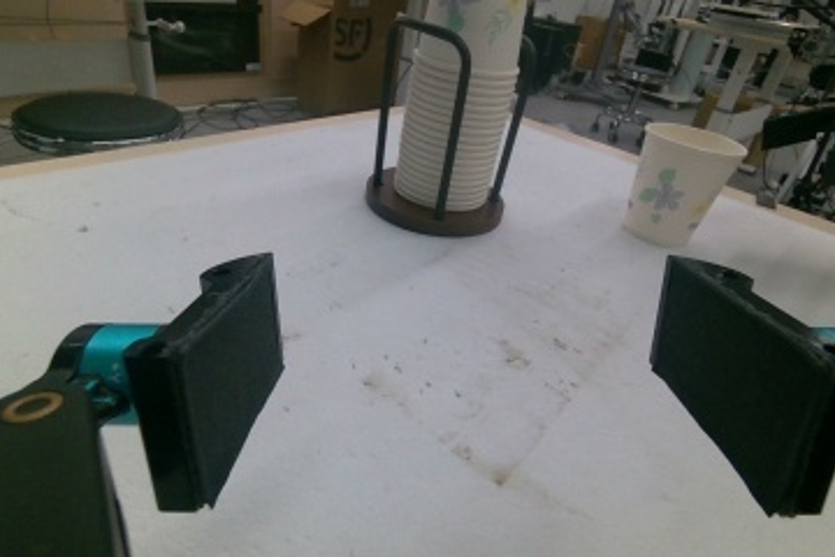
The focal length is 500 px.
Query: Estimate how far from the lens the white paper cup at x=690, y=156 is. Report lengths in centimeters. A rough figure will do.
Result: Looks like 35 cm.
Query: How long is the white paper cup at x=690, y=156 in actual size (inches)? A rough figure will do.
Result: Probably 4 in.
